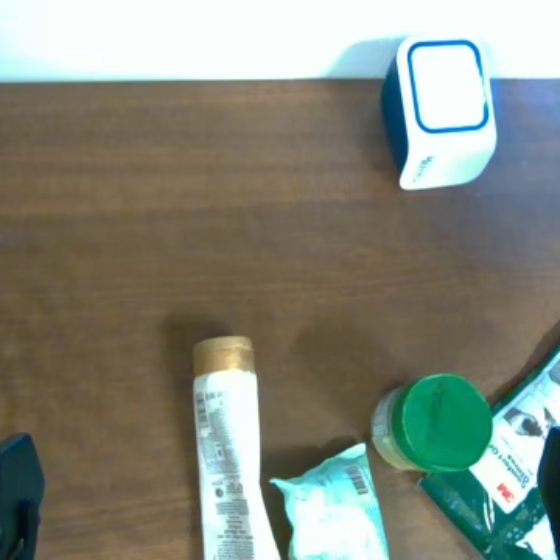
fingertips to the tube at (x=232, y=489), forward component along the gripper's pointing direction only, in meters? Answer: That'd be 0.184 m.
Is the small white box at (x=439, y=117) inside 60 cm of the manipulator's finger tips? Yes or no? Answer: yes
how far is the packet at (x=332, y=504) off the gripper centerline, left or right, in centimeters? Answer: Looks like 2.7 cm to the right.
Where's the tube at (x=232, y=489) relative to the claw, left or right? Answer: Left, I think.
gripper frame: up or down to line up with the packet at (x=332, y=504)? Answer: It's down in the gripper's frame.
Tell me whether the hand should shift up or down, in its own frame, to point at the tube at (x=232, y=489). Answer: It's down in the gripper's frame.
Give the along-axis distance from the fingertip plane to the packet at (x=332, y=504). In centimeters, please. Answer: The packet at (x=332, y=504) is 18.6 cm ahead.
